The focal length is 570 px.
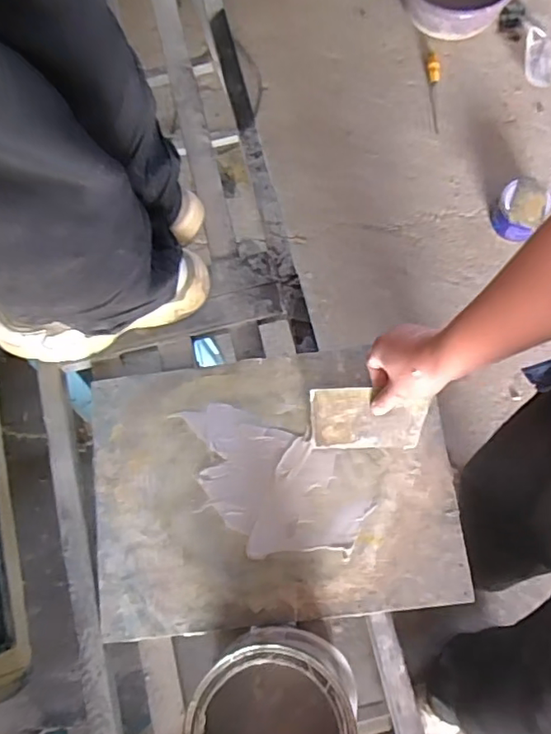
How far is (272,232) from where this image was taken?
2.695 feet

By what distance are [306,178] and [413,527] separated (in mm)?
1249

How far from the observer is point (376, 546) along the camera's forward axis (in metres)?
0.668

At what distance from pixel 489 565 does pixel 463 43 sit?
5.136 feet

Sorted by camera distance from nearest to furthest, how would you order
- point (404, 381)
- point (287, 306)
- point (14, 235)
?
point (14, 235), point (404, 381), point (287, 306)

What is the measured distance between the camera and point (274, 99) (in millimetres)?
1773

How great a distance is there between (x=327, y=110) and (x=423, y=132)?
0.294 m

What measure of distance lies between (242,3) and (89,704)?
1.995 meters

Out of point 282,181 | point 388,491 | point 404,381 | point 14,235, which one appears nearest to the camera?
point 14,235

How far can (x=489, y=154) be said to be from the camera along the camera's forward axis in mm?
1698

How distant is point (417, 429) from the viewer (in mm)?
688

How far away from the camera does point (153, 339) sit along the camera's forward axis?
0.786 metres

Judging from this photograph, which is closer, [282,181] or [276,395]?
[276,395]

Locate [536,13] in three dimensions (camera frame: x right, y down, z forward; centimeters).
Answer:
(80.2, -107.5, 183.2)

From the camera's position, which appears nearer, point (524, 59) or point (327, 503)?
point (327, 503)

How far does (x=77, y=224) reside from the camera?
17.65 inches

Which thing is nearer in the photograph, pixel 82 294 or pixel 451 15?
pixel 82 294

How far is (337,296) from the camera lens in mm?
1556

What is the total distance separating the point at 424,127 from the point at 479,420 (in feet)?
2.934

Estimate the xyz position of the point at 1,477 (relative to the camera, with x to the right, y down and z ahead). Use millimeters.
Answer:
(-496, 204, 1019)

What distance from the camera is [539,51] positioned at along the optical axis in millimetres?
1798

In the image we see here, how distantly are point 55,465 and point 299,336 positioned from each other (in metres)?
0.361

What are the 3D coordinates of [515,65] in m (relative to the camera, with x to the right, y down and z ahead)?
(0.728, -0.903, 1.794)
